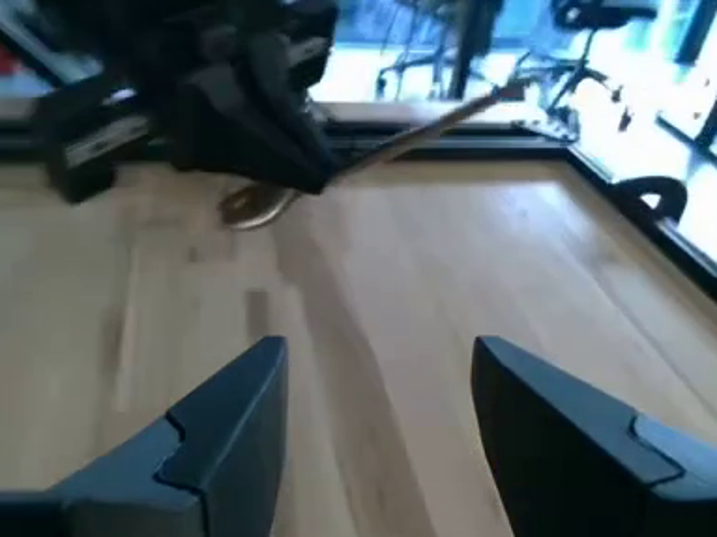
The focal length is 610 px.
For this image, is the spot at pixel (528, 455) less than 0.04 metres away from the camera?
No
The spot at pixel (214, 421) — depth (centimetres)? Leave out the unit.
7.2
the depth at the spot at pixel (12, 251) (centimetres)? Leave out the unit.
48.2
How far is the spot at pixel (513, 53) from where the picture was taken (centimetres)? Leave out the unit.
340.3
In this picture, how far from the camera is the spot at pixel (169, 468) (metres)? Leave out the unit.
0.061
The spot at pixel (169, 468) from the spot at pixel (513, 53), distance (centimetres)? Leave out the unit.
366.9
